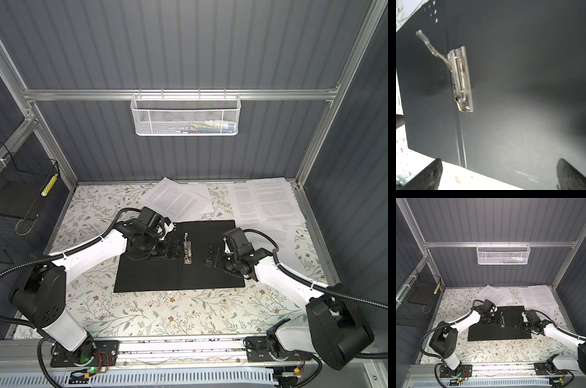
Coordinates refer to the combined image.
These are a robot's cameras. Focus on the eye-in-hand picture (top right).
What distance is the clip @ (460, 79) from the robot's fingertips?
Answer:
About 150 mm.
